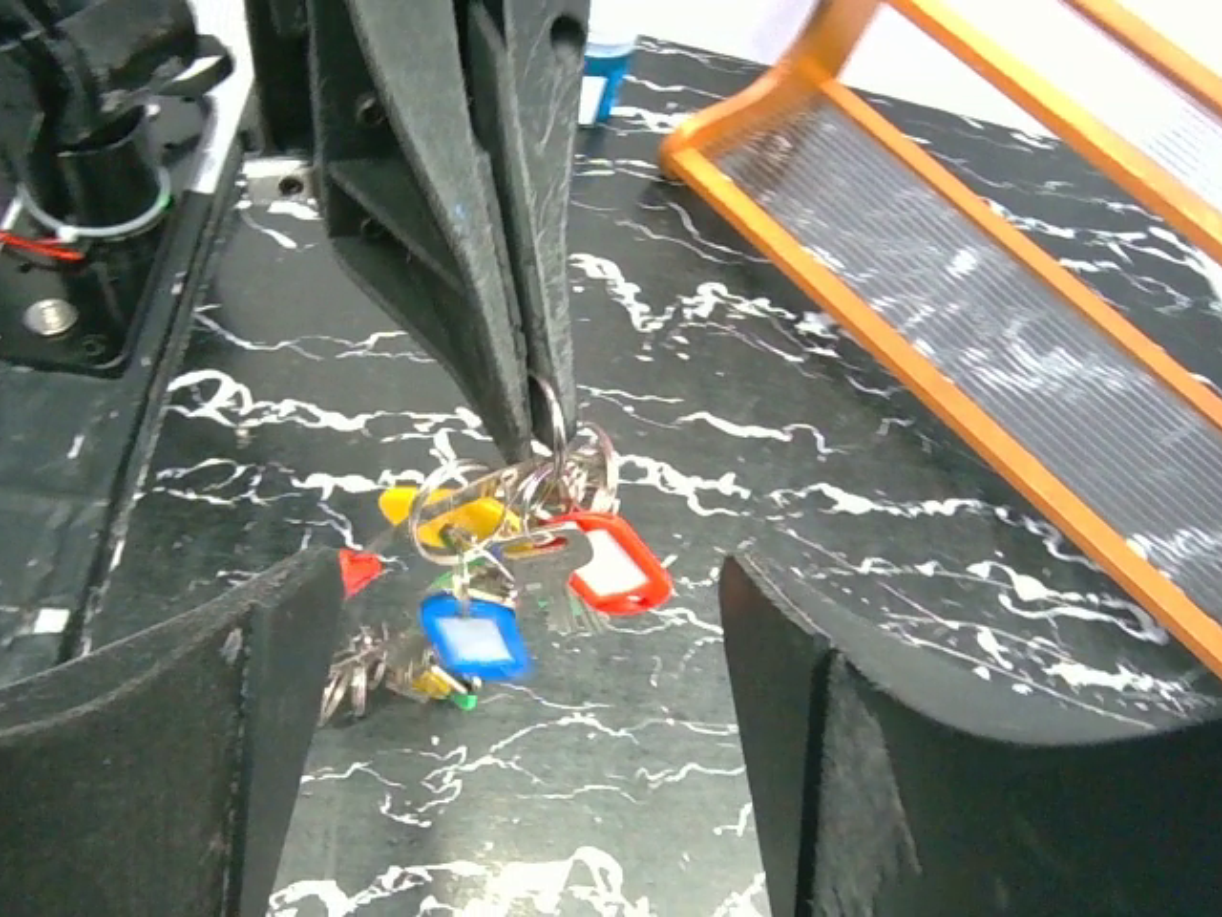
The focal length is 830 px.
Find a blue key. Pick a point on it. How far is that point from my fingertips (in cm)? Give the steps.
Where the fingertips would meet: pixel (526, 565), depth ≈ 14.9 cm
Blue key: pixel (476, 639), depth ≈ 18.5 cm
Ahead = object depth - fingertip depth = 18.5 - 14.9 = 3.6 cm
Right of the fingertips ≈ -1.3 cm
Down from the fingertips ≈ 2.1 cm
Distance = sqrt(ahead^2 + right^2 + down^2) = sqrt(3.6^2 + (-1.3)^2 + 2.1^2) = 4.4 cm
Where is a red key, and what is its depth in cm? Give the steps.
Position in the image: (621, 583)
Opposite edges: (575, 572), (650, 550)
Apparent span = sqrt((650 - 575)^2 + (572 - 550)^2) = 78 px
Physical span ≈ 1.7 cm
Depth = focal length * physical span / apparent span = 830 * 1.7 / 78 = 18.1 cm
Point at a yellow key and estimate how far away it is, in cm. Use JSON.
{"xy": [482, 514], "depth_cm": 17.3}
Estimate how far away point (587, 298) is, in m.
0.470
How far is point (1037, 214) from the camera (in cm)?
62.6
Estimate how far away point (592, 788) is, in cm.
33.7
